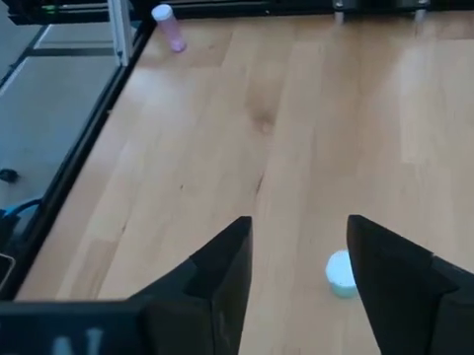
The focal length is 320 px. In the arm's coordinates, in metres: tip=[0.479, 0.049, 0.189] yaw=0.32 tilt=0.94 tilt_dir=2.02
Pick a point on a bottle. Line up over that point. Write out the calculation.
Bottle: pixel (176, 43)
Going straight down, the gripper lands at: (327, 320)
Gap right in the picture: about -0.189 m
Gap up in the picture: about 0.377 m
Picture right, in the arm's axes = (cos(yaw), sin(yaw)) = (cos(0.32), sin(0.32)) = (0.949, 0.315)
Picture up, in the arm's axes = (-sin(yaw), cos(yaw)) = (-0.315, 0.949)
Move = gap right * picture right + gap up * picture up = -0.189 * (0.949, 0.315) + 0.377 * (-0.315, 0.949) = (-0.298, 0.298) m
Target = tip + move = (0.479, 0.049) + (-0.298, 0.298) = (0.181, 0.347) m
Length of the move = sqrt((-0.298)^2 + 0.298^2) = 0.421 m
Already lined up (within 0.02 m)? 0.421 >= 0.02, so no
